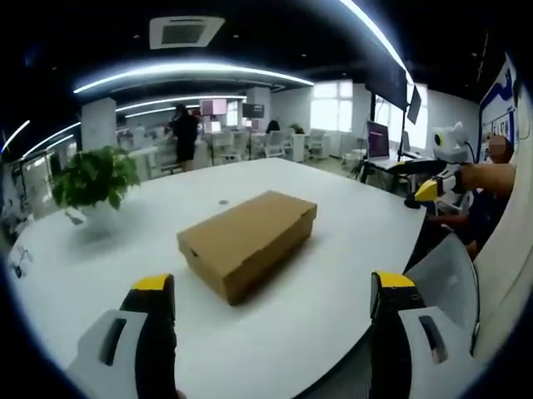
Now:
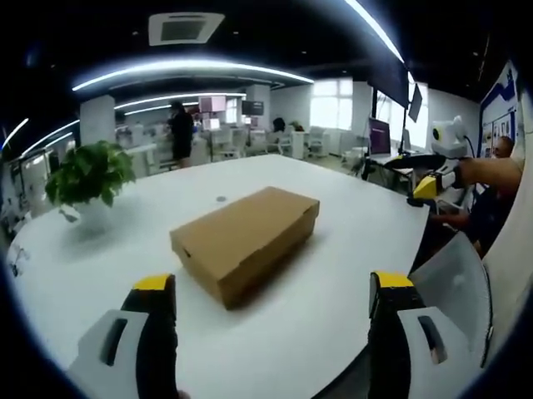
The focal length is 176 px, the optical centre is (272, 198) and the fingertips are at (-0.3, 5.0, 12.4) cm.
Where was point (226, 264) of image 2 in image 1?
[230, 263]
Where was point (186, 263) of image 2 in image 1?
[192, 263]
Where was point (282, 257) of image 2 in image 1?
[282, 257]
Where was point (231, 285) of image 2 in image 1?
[234, 283]
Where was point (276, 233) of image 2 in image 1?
[275, 235]
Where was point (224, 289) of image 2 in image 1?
[228, 287]
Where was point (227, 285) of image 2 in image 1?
[231, 283]
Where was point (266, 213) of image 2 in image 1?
[267, 215]
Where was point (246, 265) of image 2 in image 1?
[248, 265]
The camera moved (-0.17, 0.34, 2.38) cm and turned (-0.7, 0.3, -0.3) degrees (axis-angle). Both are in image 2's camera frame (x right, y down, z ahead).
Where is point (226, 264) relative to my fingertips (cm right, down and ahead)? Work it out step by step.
Match in image 1: (230, 263)
Lens distortion: small
Corrected for the turn = (230, 263) rotated by (0.7, -0.3, 0.3) degrees = (229, 260)
Shift in y = 260 - 264 = -4 px, too small to triangulate
Depth by eye ~ 22.5 cm
Right of the camera ~ -6.4 cm
Down from the camera ~ 9.2 cm
Offset = (right, down, depth) - fingertips = (-6.4, 9.2, 22.5) - (-0.3, 5.0, 12.4) = (-6.1, 4.2, 10.1) cm
Is that point where the fingertips would close? no
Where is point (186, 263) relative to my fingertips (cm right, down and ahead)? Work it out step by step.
Match in image 1: (192, 263)
Lens distortion: too large to triangulate
Depth by eye ~ 27.3 cm
Right of the camera ~ -15.4 cm
Down from the camera ~ 11.8 cm
Offset = (right, down, depth) - fingertips = (-15.4, 11.8, 27.3) - (-0.3, 5.0, 12.4) = (-15.1, 6.8, 14.9) cm
Is that point where the fingertips would close? no
